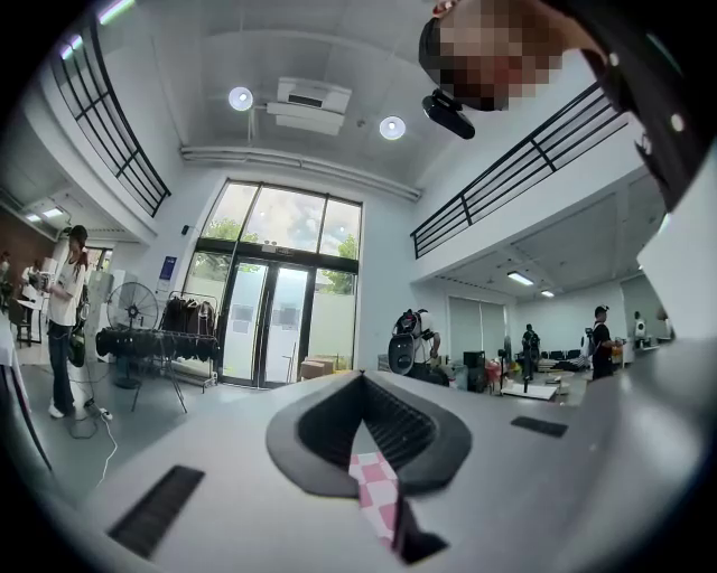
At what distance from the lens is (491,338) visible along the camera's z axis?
14.777 ft

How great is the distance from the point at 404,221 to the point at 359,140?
2.432 m

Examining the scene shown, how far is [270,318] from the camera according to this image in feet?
9.502

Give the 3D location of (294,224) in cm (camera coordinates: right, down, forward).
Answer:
(-147.0, -139.6, 348.7)

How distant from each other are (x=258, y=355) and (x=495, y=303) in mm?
6835

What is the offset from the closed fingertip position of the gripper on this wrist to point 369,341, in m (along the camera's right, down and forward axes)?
(0.163, 1.017, 3.081)

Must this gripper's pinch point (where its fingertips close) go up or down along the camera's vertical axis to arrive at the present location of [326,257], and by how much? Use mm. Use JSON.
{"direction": "up", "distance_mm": 666}

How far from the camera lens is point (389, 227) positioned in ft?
13.104

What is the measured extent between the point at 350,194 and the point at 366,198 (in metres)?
0.445

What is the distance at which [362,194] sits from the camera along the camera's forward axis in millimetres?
3981

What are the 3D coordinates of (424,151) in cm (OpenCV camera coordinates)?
(163.2, -348.5, 350.3)

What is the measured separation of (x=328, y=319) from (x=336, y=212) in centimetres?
257.1

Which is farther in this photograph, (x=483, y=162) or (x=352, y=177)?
(x=352, y=177)

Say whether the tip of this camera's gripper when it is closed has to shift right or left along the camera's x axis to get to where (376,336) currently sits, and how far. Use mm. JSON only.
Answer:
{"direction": "right", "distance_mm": 322}

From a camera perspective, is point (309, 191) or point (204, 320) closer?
point (204, 320)

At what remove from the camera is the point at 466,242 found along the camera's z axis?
2437mm

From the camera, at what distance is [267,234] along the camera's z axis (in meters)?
3.236

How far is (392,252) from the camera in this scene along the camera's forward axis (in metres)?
3.838

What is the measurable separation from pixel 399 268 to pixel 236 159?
4597mm

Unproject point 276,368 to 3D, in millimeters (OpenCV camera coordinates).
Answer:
(-1530, 1491, 2716)

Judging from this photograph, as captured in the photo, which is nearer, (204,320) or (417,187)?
(204,320)

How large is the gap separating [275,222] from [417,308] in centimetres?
371.4

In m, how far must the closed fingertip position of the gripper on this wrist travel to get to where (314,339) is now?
3.218

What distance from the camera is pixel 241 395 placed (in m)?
2.059

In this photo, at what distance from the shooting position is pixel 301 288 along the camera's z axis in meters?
3.214
